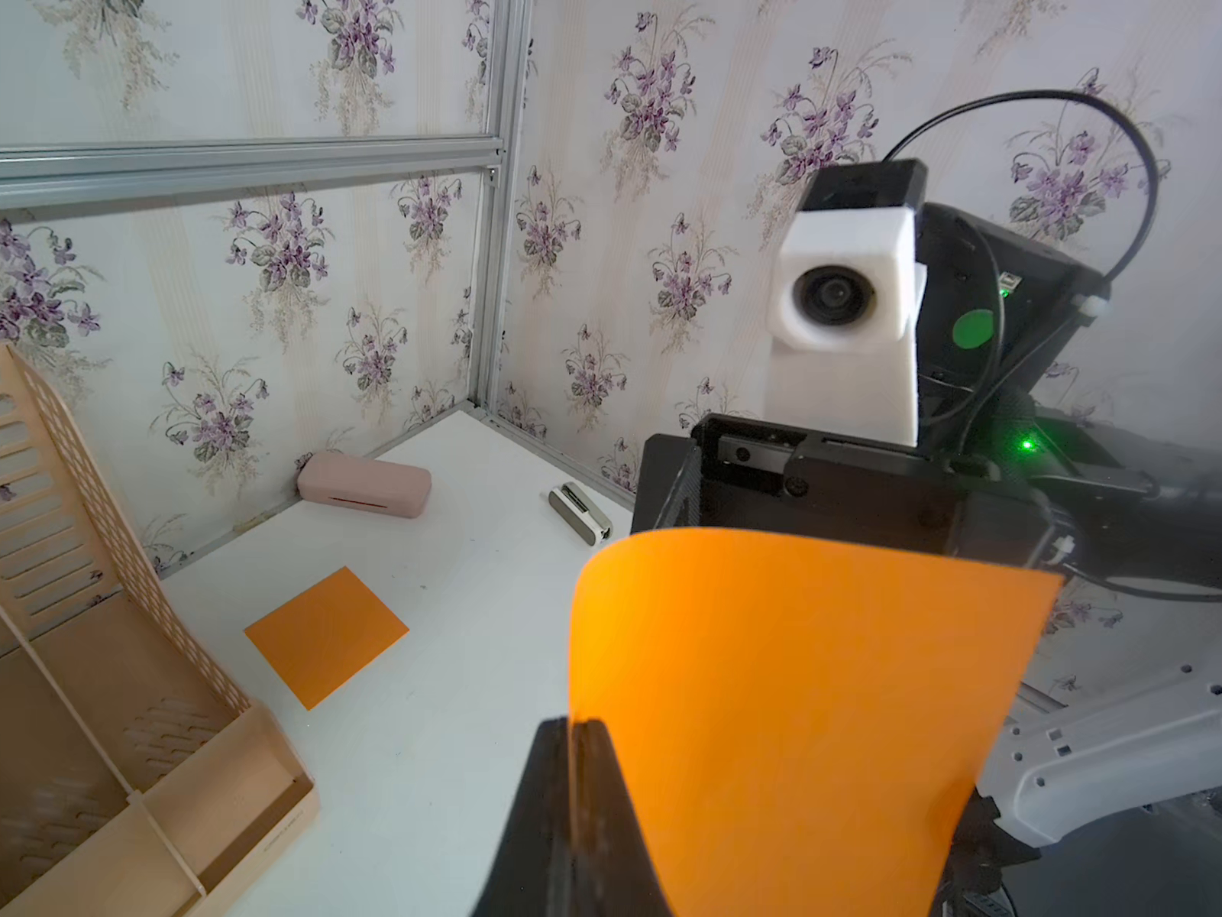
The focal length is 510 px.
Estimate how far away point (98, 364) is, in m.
0.47
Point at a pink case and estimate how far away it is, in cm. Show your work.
Position in the image: (370, 485)
Opposite edges: (300, 472), (427, 495)
Size in pixels = sqrt((427 - 300)**2 + (495 - 472)**2) = 129 px
True size ~ 16.9 cm
Depth = focal length * true size / size in pixels = 510 * 16.9 / 129 = 66.8 cm
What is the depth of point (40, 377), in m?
0.36
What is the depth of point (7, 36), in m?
0.35
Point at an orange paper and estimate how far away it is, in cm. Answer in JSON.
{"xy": [324, 635], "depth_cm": 55.1}
